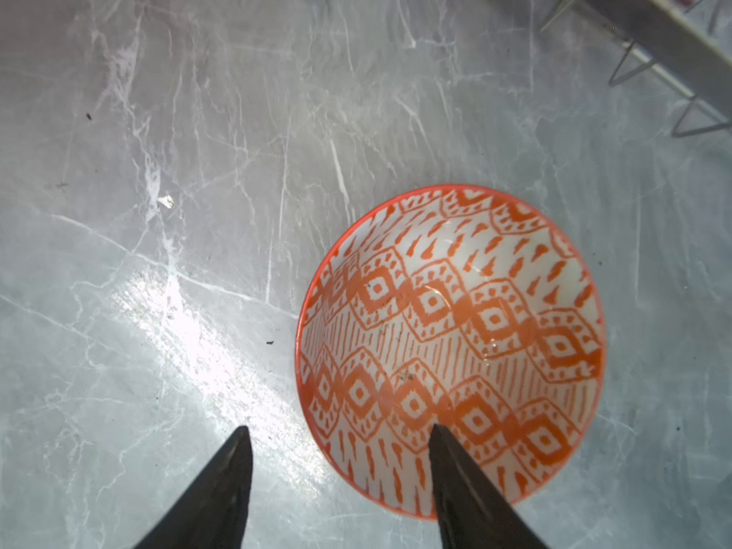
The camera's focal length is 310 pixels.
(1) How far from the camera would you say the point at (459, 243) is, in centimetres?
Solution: around 14.9 centimetres
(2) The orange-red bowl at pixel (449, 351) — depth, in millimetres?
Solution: around 163 millimetres
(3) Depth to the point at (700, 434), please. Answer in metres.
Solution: around 0.201 metres
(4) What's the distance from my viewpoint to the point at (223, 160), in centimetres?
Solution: around 15.5 centimetres
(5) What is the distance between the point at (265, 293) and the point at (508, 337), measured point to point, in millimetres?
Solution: around 123 millimetres
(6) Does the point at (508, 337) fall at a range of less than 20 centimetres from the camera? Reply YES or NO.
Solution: YES
